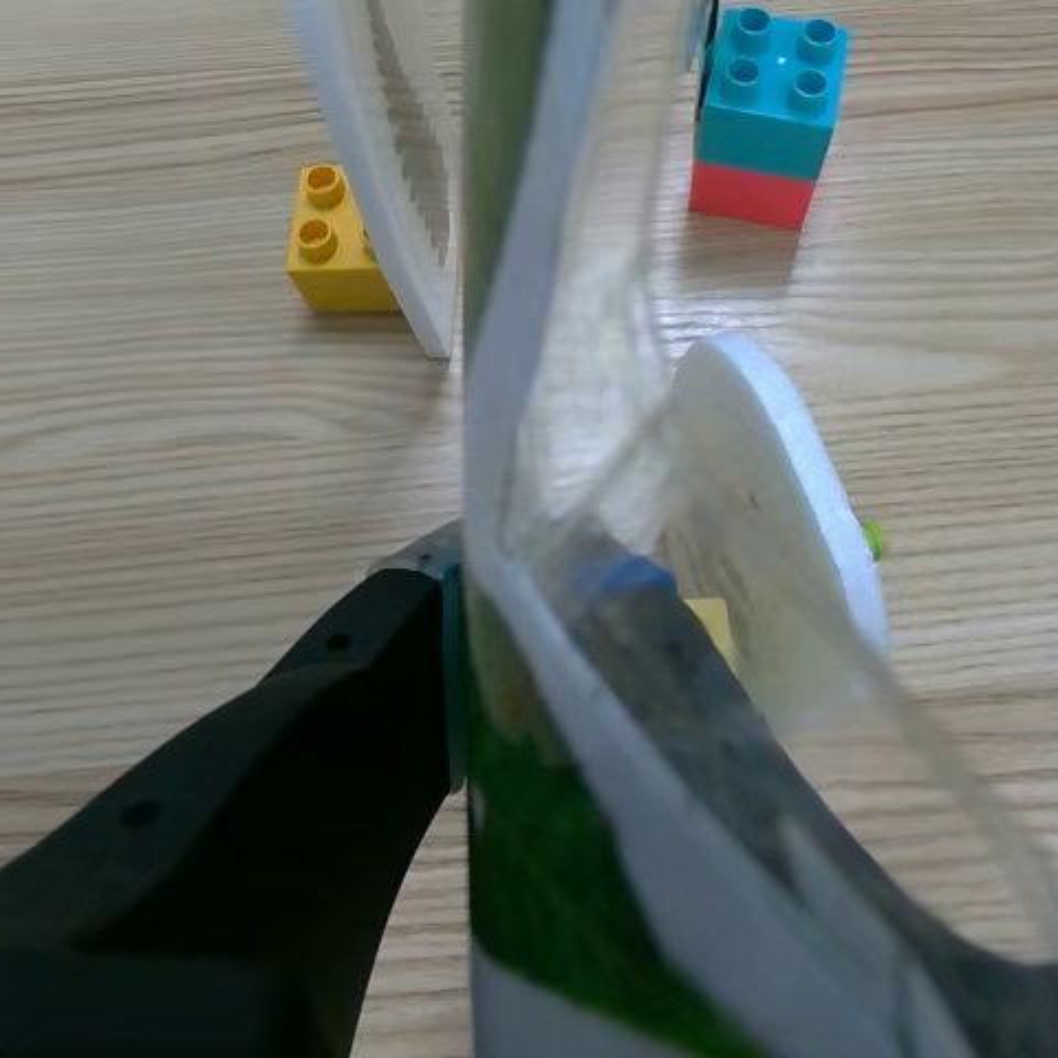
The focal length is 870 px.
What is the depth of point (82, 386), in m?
0.223
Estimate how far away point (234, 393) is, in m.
0.223
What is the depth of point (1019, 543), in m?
0.216
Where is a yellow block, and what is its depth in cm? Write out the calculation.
Pixel: (331, 265)
Edge pixels: (298, 181), (352, 312)
Size in pixels = √((352 − 298)² + (312 − 181)²) = 142 px
Actual size ≈ 3.6 cm
Distance from the camera = focal length × actual size / size in pixels = 870 × 3.6 / 142 = 22.1 cm
